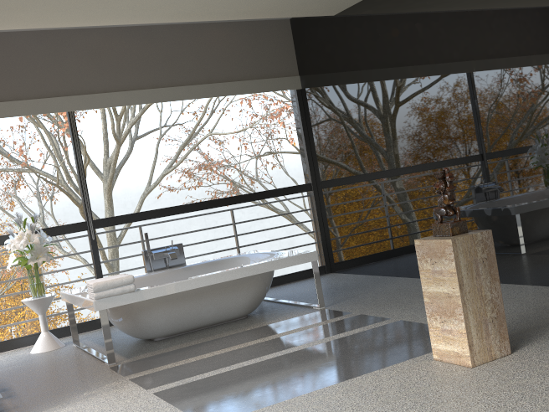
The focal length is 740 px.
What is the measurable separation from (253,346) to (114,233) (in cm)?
1550

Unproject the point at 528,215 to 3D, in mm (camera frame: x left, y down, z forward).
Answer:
(-2001, 76, 5751)

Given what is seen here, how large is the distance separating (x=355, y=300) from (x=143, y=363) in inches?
79.8

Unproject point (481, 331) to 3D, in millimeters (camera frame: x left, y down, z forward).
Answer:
(-1114, 673, 3943)

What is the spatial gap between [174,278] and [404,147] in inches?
98.9

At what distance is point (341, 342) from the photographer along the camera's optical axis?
5035mm

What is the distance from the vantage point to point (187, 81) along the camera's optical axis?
8.02 meters

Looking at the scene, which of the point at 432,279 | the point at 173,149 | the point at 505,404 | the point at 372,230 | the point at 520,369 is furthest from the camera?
the point at 173,149

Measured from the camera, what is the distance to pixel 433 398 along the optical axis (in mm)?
3534

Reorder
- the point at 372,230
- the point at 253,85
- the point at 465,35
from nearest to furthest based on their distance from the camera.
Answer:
1. the point at 465,35
2. the point at 372,230
3. the point at 253,85

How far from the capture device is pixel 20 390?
5.34m

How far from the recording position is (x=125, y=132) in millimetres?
20809

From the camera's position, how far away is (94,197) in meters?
9.12

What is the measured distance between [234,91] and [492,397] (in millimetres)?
5499

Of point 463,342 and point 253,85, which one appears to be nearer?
point 463,342

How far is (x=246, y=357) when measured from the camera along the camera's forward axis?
5120mm

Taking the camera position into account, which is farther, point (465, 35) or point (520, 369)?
point (465, 35)

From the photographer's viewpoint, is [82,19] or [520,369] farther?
[82,19]

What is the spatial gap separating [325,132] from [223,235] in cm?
229

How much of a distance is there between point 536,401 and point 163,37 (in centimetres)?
587

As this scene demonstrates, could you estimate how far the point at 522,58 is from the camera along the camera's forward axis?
5.54m

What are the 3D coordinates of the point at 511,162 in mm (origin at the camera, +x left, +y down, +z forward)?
(-1891, -350, 5820)

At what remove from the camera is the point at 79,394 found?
4.90 meters
